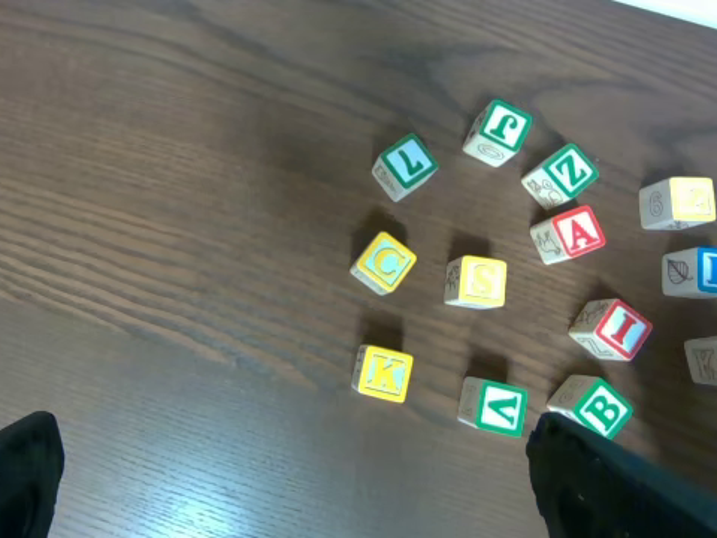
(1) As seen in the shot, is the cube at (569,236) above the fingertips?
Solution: Yes.
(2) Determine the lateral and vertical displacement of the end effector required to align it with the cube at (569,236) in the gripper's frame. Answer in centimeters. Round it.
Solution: Go 18 cm to the right and 5 cm down.
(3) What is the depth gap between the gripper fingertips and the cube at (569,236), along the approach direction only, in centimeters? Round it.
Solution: 23 cm or so.
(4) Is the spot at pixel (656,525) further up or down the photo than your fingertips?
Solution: The spot at pixel (656,525) is further down in the photo.
